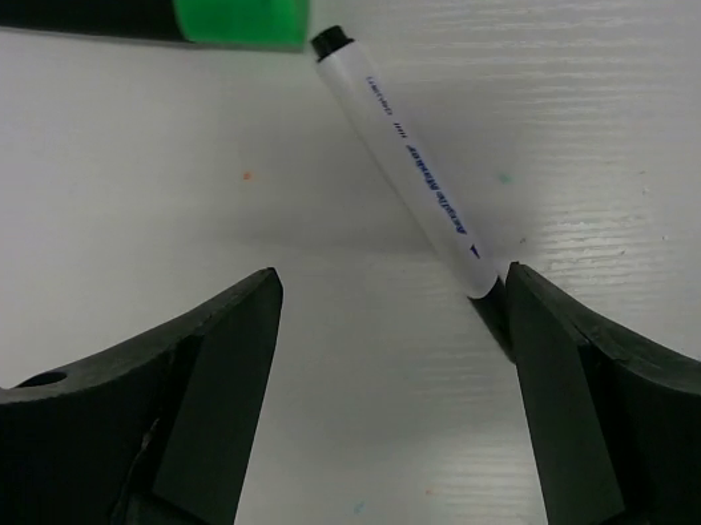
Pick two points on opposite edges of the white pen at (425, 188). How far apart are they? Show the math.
Physical size ≈ 1.4 cm
Endpoints: (405, 202), (442, 178)
Apparent size = √((442 - 405)² + (202 - 178)²) = 44 px
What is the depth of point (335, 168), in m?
0.17
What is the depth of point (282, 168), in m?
0.17
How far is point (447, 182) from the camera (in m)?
0.17
